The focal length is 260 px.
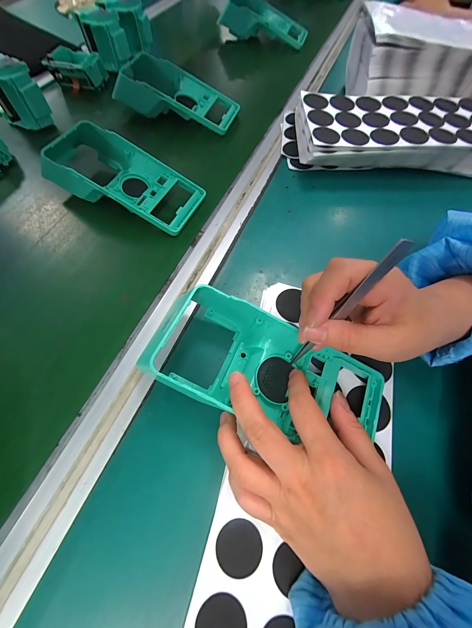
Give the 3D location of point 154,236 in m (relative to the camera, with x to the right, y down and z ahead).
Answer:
(-0.095, -0.091, 0.306)

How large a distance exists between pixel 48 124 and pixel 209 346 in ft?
1.423

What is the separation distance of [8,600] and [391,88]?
68.1cm

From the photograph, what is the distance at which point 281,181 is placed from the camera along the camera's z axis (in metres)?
0.357

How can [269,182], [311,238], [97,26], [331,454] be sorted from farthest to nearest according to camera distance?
[97,26] → [269,182] → [311,238] → [331,454]

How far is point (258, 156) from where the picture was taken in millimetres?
382

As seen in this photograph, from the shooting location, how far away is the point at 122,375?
232 mm

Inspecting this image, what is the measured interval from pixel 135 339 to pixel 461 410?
288 mm

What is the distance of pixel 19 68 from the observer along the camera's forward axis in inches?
13.37

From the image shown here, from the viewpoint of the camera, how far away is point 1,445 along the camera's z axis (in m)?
0.211

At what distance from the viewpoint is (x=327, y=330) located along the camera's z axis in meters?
0.166

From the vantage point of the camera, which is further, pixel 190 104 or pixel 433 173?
pixel 190 104

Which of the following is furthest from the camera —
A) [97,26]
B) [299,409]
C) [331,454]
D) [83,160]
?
[97,26]

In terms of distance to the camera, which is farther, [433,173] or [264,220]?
[433,173]

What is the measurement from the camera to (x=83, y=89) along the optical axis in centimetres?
46.0

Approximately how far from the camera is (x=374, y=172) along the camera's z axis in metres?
0.372

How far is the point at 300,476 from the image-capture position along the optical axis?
149 mm

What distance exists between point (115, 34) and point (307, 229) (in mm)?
487

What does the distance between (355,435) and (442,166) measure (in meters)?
0.394

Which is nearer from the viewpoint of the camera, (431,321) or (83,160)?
(431,321)

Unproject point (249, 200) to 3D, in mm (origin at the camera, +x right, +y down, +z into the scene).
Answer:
(17, -146, 335)

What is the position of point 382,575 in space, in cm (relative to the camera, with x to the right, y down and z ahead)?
(7.1, 12.6, 12.6)

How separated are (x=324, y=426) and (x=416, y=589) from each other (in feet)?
0.251
